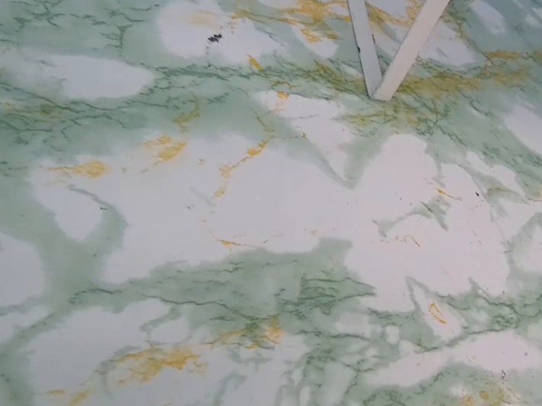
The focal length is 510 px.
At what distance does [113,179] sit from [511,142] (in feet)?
0.772

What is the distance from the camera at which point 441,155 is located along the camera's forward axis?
0.298m

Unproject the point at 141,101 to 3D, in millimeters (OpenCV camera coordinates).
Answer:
(-53, -42, 269)

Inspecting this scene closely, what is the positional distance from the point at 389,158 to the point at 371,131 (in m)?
0.019

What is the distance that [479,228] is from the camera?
0.912 feet

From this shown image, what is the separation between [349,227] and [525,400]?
0.407 ft

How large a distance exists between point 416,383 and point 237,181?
12.3cm

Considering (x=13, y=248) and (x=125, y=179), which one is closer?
(x=13, y=248)

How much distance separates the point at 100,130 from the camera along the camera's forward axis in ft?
0.842

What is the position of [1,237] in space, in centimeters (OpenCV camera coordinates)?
(-9.3, 1.4, 22.5)

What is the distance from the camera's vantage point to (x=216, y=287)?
230mm

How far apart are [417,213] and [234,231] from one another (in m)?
0.099

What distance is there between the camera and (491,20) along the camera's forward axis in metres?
0.377

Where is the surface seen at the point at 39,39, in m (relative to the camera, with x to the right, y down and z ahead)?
(-0.094, -0.065, 0.272)

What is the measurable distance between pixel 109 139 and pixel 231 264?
7.3 centimetres

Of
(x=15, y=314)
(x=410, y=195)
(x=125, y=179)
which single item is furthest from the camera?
(x=410, y=195)

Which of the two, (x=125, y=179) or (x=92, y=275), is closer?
(x=92, y=275)

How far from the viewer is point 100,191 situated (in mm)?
242

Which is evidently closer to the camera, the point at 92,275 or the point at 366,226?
the point at 92,275

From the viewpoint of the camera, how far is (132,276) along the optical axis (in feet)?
0.744

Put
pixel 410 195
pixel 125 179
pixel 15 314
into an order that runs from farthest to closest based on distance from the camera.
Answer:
1. pixel 410 195
2. pixel 125 179
3. pixel 15 314

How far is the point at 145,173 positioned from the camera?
0.251 meters

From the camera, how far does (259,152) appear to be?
0.269m
